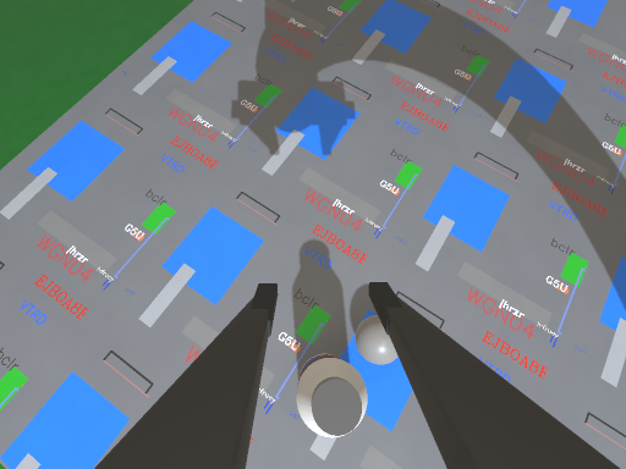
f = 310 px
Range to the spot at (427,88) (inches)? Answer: approx. 16.0in
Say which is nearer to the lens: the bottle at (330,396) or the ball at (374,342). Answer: the bottle
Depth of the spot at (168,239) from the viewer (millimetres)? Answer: approx. 333mm
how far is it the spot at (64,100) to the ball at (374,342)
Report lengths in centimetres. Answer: approx. 179.0cm
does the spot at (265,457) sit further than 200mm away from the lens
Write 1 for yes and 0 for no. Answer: 1
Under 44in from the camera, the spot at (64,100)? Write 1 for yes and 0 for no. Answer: 0
